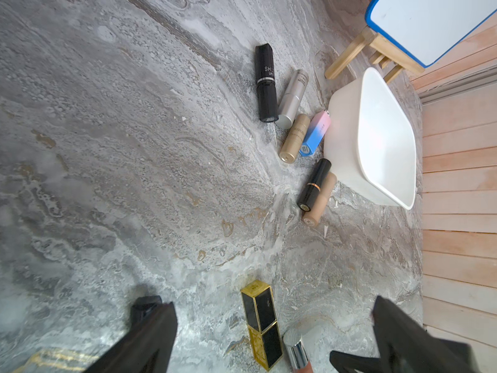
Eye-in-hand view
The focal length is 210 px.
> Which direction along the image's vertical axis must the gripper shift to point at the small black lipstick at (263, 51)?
up
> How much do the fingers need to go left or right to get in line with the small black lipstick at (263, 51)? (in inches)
left: 0.4 inches
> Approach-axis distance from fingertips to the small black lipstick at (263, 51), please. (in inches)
8.0 inches
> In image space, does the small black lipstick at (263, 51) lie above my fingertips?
yes
